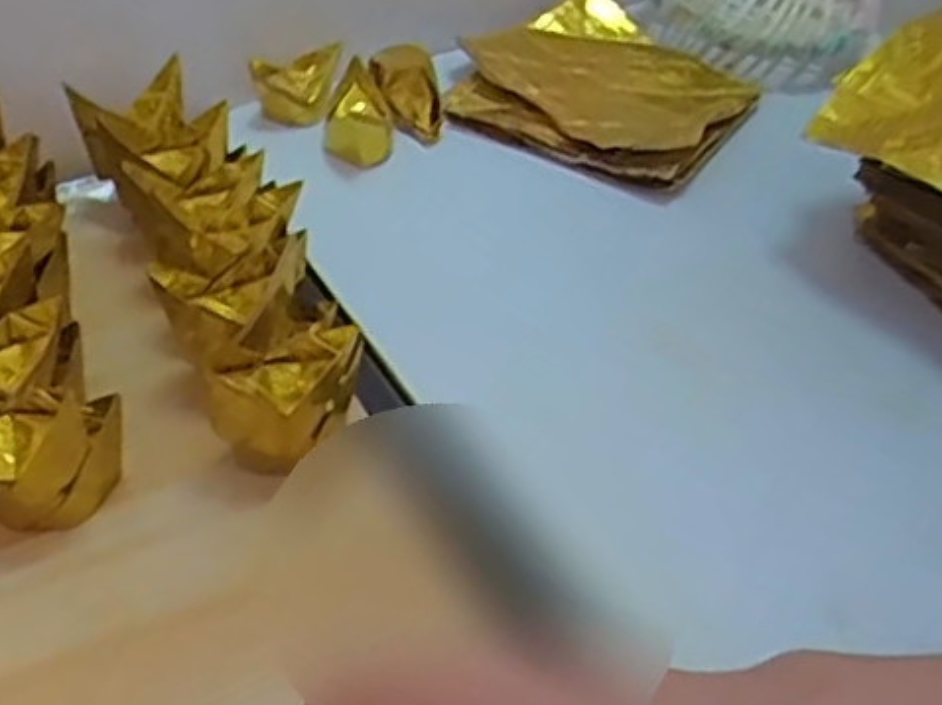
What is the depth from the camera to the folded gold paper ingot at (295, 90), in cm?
59.7
